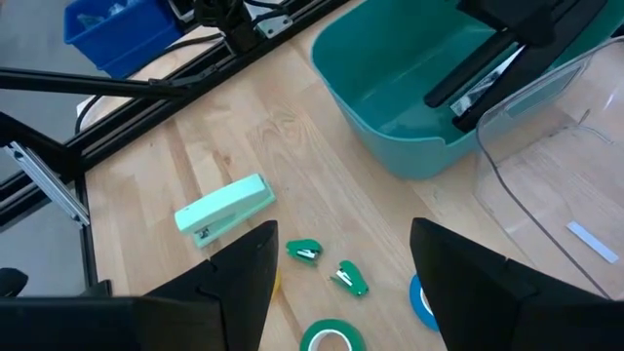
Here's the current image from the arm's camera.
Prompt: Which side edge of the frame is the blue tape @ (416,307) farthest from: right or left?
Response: Left

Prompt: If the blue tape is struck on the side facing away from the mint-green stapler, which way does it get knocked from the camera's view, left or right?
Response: Left

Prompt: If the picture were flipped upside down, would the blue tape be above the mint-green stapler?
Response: Yes

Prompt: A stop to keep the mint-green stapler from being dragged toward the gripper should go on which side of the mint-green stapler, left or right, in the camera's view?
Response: Right

